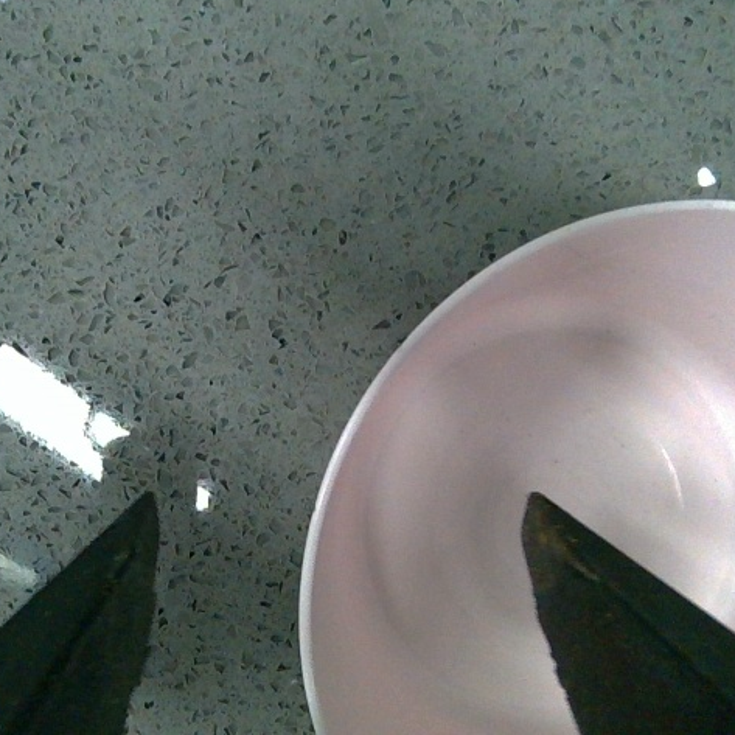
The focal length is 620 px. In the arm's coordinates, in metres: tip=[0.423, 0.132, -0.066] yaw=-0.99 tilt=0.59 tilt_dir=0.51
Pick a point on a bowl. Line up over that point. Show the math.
Bowl: pixel (597, 373)
Going straight down, the gripper lands at: (327, 508)
Offset right in the picture ≈ 0.062 m
Offset up in the picture ≈ 0.026 m
Picture right, in the arm's axes = (cos(yaw), sin(yaw)) = (cos(-0.99), sin(-0.99)) = (0.549, -0.836)
Picture up, in the arm's axes = (-sin(yaw), cos(yaw)) = (0.836, 0.549)
Move = offset right * picture right + offset up * picture up = 0.062 * (0.549, -0.836) + 0.026 * (0.836, 0.549) = (0.056, -0.038) m
Goal = tip + move = (0.423, 0.132) + (0.056, -0.038) = (0.479, 0.094) m
Length of the move = sqrt(0.056^2 + (-0.038)^2) = 0.068 m
Lined up already (within 0.02 m)? 0.068 >= 0.02, so no
